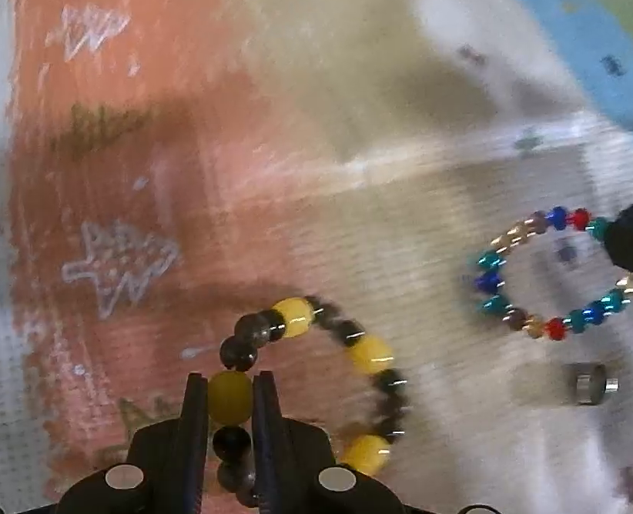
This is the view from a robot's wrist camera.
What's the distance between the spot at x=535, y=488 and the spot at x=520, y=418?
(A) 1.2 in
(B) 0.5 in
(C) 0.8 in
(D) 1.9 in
A
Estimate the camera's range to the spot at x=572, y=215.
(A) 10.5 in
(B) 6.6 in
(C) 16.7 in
B
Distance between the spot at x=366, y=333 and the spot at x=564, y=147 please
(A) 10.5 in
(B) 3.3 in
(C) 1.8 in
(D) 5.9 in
D
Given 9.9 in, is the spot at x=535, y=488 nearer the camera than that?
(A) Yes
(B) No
A
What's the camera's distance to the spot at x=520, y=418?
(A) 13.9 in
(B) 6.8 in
B
